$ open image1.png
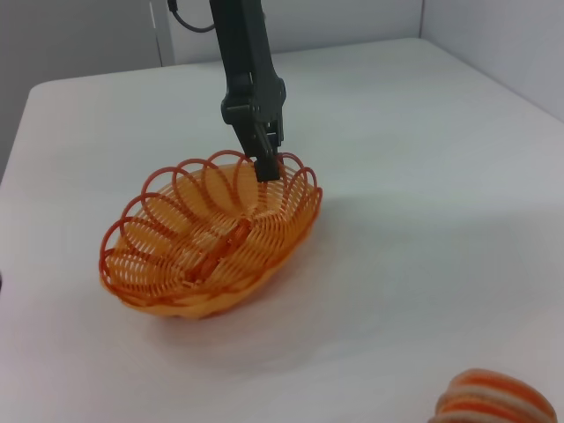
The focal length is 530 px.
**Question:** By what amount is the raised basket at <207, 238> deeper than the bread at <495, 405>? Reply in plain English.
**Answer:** Looks like 15.9 cm.

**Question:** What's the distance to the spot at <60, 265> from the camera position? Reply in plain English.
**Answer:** Around 40.8 cm.

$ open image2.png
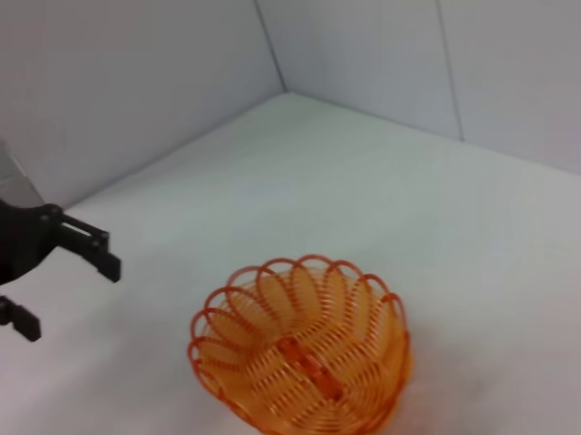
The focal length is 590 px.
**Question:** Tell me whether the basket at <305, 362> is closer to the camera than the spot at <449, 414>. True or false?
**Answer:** false

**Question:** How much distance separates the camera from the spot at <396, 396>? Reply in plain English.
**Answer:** The spot at <396, 396> sits about 32.0 cm away.

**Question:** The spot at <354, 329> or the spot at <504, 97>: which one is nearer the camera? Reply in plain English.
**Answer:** It's the spot at <354, 329>.

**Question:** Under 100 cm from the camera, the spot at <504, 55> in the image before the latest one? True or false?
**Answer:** true

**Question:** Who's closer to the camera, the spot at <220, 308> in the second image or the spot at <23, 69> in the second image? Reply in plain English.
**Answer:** Looks like the spot at <220, 308> in the second image.

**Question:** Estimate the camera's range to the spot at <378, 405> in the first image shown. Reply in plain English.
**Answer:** About 29.7 cm from the camera.

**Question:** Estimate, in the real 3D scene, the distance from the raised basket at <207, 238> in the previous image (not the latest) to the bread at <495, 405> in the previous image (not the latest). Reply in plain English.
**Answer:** Straight line: 23.5 cm.

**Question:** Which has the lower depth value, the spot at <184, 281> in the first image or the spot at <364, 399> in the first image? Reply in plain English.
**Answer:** The spot at <364, 399> in the first image sits closer.

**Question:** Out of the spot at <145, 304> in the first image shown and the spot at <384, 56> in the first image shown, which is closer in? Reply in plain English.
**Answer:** the spot at <145, 304> in the first image shown

